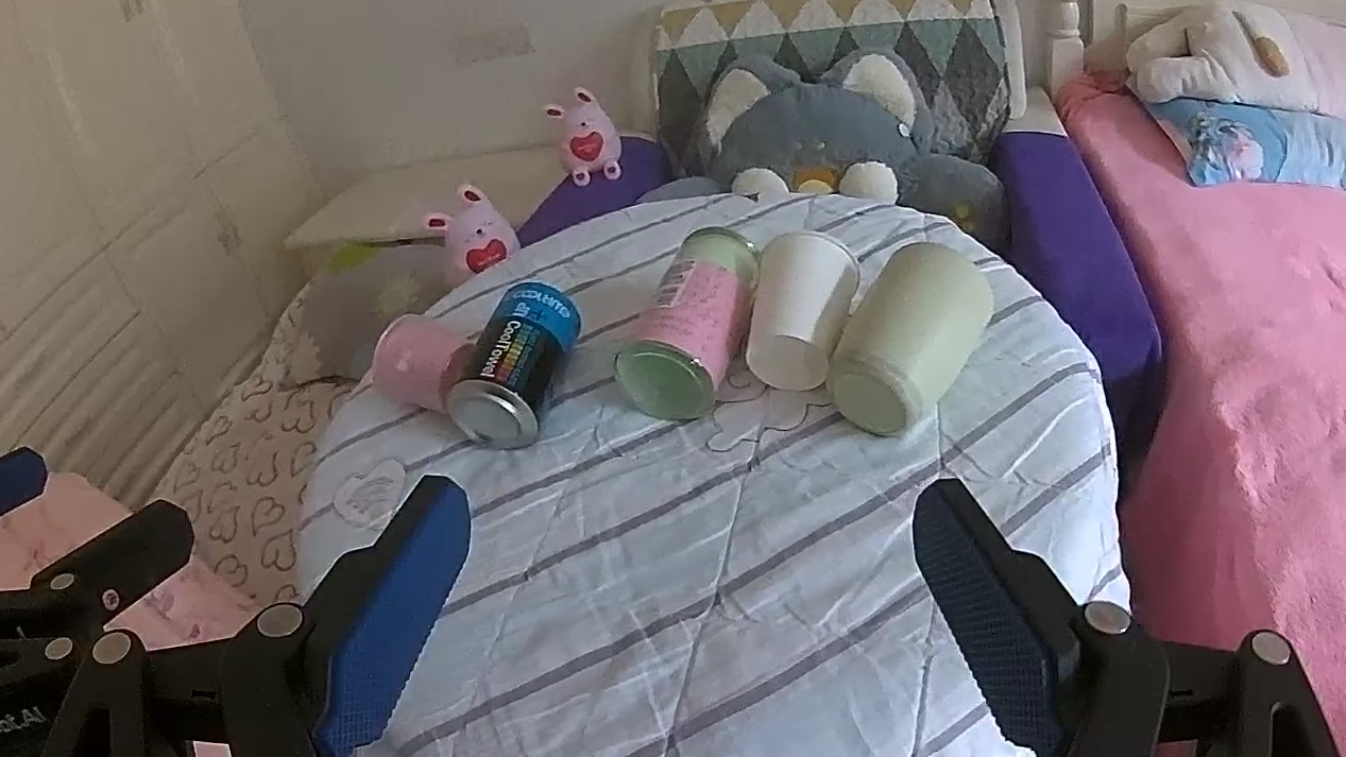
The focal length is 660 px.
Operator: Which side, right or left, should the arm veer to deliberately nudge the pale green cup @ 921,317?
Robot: right
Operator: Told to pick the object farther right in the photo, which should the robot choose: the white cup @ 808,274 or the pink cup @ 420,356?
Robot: the white cup
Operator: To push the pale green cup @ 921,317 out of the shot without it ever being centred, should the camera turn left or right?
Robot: left
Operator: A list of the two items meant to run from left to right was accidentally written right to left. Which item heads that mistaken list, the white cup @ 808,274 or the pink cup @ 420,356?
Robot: the white cup
